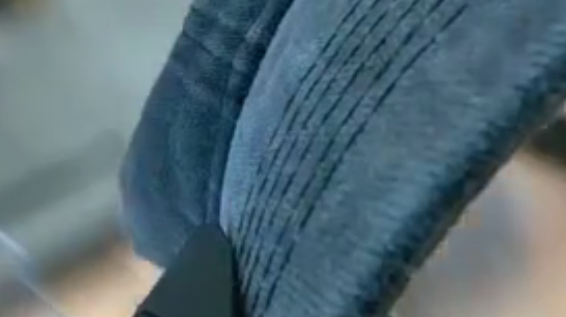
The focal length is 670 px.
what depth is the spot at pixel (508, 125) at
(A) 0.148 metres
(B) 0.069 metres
(B)

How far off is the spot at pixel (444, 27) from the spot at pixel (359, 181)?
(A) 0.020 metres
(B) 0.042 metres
(A)

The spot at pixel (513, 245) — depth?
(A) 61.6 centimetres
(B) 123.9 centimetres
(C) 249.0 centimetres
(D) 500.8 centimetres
(A)

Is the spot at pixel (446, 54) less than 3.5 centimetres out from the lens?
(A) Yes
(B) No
(B)

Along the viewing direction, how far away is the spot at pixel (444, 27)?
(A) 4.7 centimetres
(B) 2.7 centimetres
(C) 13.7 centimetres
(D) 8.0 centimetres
(D)

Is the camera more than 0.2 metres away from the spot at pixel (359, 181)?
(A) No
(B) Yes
(A)

